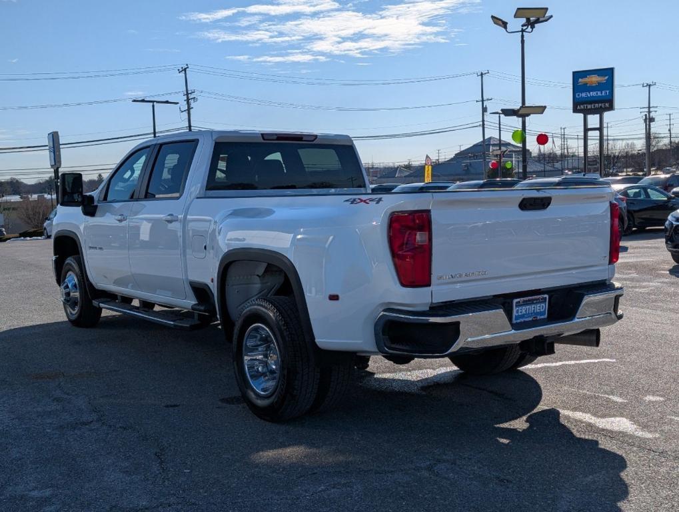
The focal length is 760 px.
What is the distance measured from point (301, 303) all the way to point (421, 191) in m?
1.05

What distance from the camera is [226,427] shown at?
5.02m

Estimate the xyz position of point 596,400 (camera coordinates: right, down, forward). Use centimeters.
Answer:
(185, 104, 546)

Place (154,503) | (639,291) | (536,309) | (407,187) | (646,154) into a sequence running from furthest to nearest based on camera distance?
(646,154) > (407,187) > (639,291) > (536,309) > (154,503)

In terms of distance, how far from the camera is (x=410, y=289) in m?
4.32

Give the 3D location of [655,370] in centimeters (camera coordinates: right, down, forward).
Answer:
(261, 94, 627)

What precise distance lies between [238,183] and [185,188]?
1.49 ft

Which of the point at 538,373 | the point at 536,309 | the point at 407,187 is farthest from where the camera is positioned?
the point at 407,187

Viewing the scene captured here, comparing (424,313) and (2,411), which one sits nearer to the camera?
(424,313)

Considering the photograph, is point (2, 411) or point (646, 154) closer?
point (2, 411)

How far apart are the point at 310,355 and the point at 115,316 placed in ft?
17.4

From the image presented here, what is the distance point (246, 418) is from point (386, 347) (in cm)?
136

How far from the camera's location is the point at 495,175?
4294 cm

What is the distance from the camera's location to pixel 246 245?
5.29m

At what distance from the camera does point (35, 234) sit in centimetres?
4578

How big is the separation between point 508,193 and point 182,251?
112 inches

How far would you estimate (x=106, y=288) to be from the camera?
794 cm

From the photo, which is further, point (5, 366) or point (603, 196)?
point (5, 366)

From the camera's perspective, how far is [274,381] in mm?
5156

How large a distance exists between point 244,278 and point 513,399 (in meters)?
2.19

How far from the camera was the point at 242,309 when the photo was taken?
532 centimetres

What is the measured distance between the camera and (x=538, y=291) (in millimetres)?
4930

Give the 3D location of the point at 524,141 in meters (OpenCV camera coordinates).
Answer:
(7.18, -4.47, 29.52)
